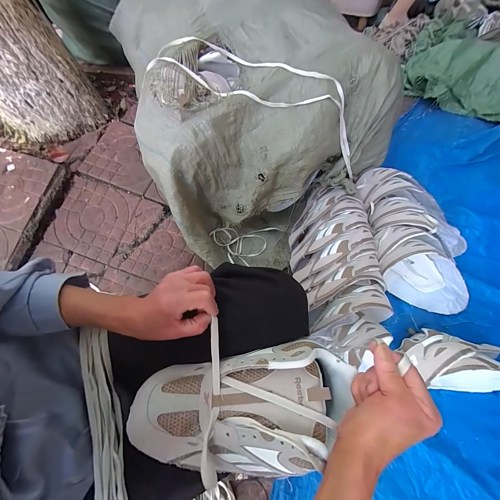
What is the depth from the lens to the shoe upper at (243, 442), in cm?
25.9
